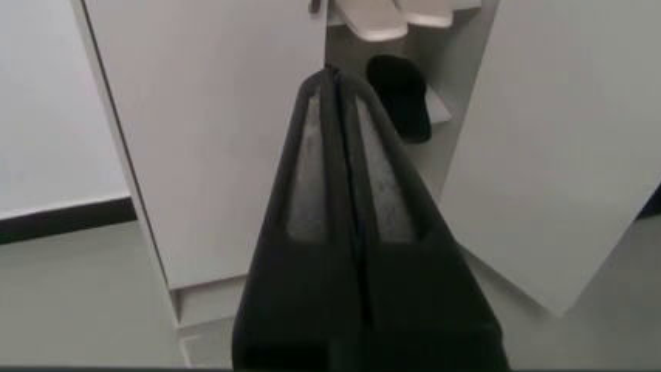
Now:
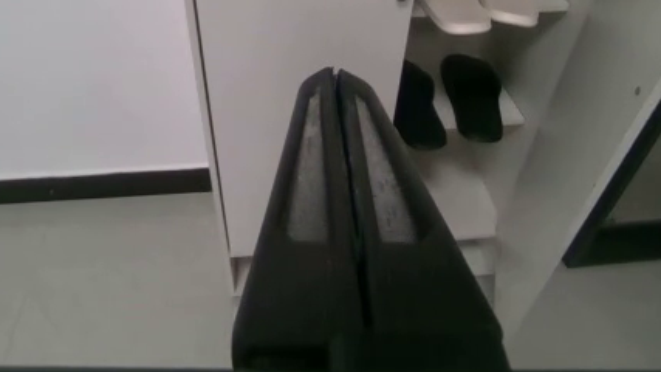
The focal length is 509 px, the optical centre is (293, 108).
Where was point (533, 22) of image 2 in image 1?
[448, 22]
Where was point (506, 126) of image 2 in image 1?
[435, 124]
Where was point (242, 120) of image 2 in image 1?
[161, 149]
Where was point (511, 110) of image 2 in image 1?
[438, 108]
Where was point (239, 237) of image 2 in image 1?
[174, 268]
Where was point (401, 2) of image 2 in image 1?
[314, 13]
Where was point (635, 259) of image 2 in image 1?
hidden
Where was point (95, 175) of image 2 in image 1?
[14, 218]
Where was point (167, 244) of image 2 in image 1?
[102, 281]
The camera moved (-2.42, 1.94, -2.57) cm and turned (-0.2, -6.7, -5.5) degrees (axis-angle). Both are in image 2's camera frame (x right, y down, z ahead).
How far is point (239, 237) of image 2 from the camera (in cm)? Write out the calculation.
In image 1: (174, 268)
Lens distortion: small
Without the rotation = (174, 268) rotated by (0.2, 6.7, 5.5) degrees = (221, 254)
Disparity in x = 221 − 239 = -18 px
Pixels from centre = 221 − 293 = -72 px
Depth = (focal length × move right − pixels from centre × move ahead) / disparity = (509 × (-2.42) − (-72) × (-2.57)) / (-18) = (-1231.78 − 185.04) / (-18) = -1416.82 / (-18) = 78.7 cm
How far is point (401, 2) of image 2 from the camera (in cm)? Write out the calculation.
In image 1: (314, 13)
Lens distortion: small
Without the rotation = (314, 13) rotated by (0.2, 6.7, 5.5) degrees = (383, 15)
Disparity in x = 383 − 401 = -18 px
Pixels from centre = 383 − 293 = 90 px
Depth = (focal length × move right − pixels from centre × move ahead) / disparity = (509 × (-2.42) − 90 × (-2.57)) / (-18) = (-1231.78 − (-231.3)) / (-18) = -1000.48 / (-18) = 55.6 cm
